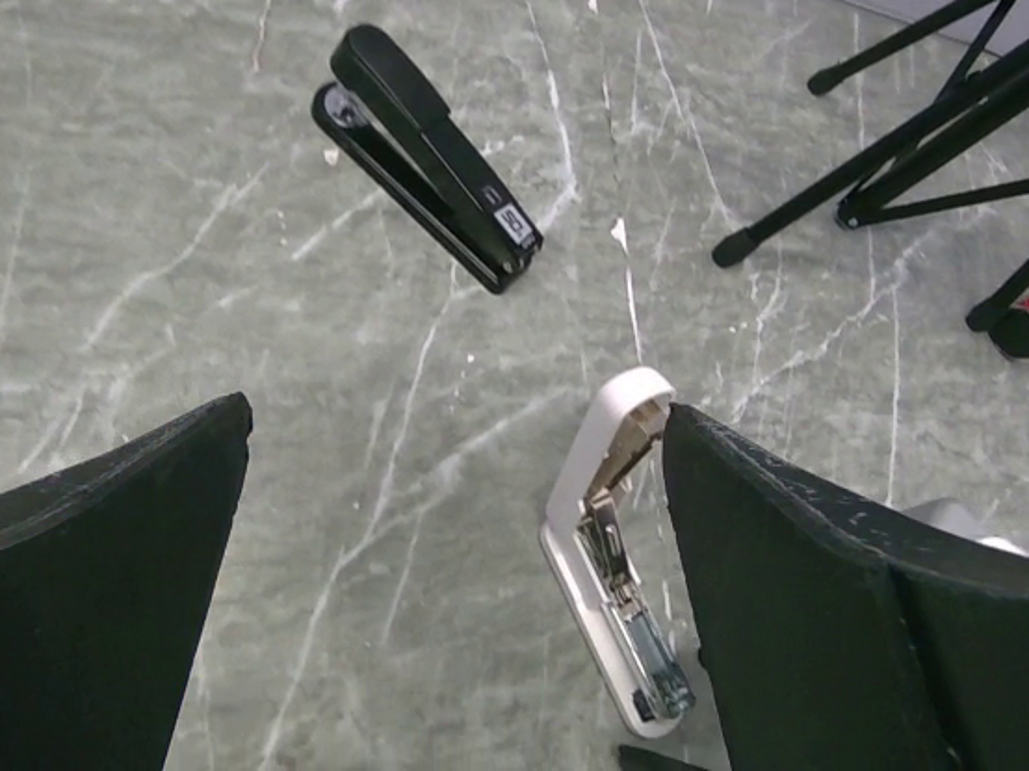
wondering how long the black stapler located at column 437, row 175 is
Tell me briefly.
About 14.4 cm.
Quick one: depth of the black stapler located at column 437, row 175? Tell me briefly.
It's about 37.2 cm away.
